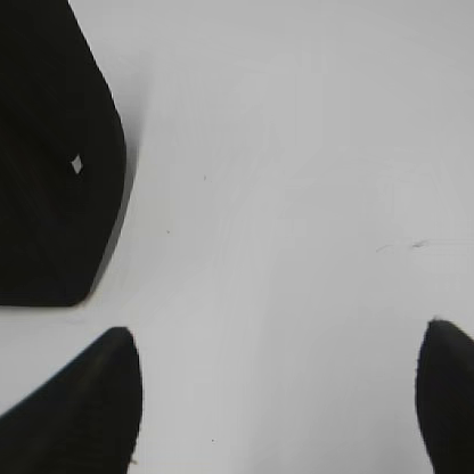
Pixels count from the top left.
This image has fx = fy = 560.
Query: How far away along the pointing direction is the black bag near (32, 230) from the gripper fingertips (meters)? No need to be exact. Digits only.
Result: 0.21
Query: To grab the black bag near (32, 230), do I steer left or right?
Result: left
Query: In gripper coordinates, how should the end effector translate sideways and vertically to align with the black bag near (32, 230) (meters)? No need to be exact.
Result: left: 0.14 and down: 0.05
